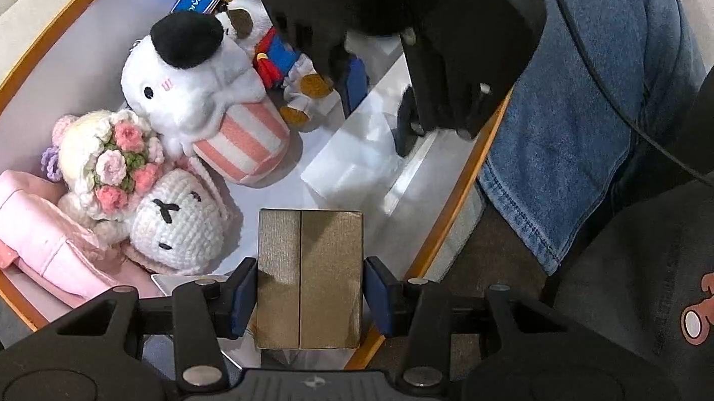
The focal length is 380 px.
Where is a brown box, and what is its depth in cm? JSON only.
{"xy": [310, 251], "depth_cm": 14.3}
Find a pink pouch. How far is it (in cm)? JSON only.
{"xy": [64, 258], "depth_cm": 17.1}
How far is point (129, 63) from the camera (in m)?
0.218
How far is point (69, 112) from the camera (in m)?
0.228
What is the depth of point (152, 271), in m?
0.237
